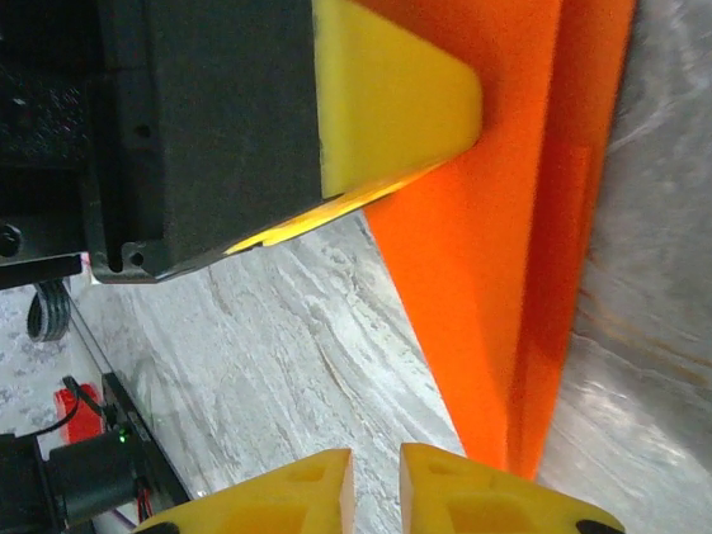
<question>Find out if the surface at (330, 41) is farther than 1.9 inches from the camera
(yes/no)</question>
<answer>Yes.</answer>
<question>Camera distance of the surface at (508, 426)?</question>
<answer>4.7 inches.</answer>
<question>From the camera, how far is the surface at (449, 298)?</question>
<answer>I'd estimate 5.2 inches.</answer>
<question>Give the depth of the surface at (188, 137) relative to the camera.</question>
<answer>The camera is 3.6 inches from the surface at (188, 137).</answer>
